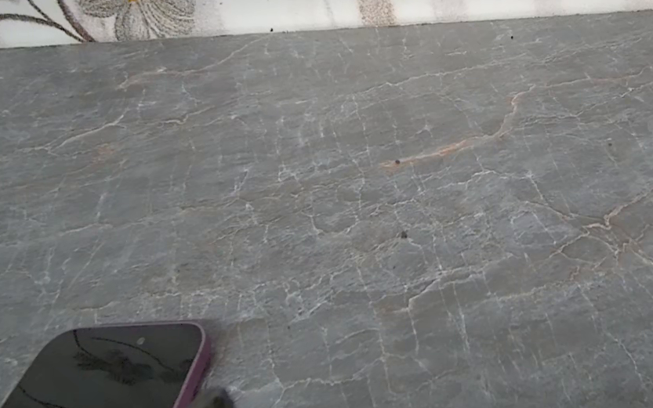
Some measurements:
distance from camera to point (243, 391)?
250 mm
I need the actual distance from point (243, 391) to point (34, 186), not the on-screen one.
211 mm
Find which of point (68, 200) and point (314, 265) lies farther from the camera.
Point (68, 200)
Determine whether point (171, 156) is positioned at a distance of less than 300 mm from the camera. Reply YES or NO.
NO
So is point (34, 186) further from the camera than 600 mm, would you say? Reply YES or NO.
NO
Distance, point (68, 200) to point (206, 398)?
296 mm
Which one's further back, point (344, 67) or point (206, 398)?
Point (344, 67)
